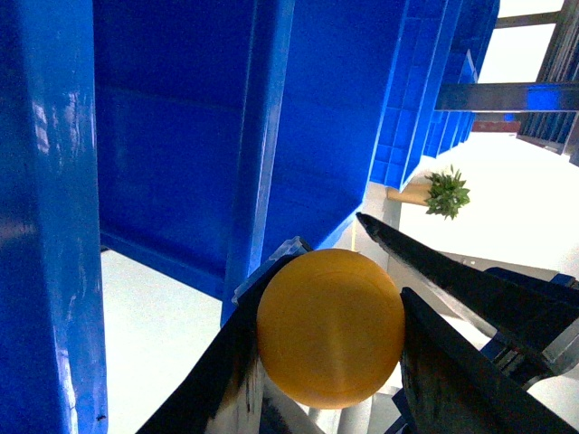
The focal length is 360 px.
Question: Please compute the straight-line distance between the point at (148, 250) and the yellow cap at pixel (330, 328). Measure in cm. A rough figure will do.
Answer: My estimate is 17 centimetres.

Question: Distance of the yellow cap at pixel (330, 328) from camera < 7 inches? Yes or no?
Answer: Yes.

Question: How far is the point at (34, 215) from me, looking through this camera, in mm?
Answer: I'd estimate 91 millimetres.

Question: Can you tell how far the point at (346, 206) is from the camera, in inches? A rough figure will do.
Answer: About 19 inches.

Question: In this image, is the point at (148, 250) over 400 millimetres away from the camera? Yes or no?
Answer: No.

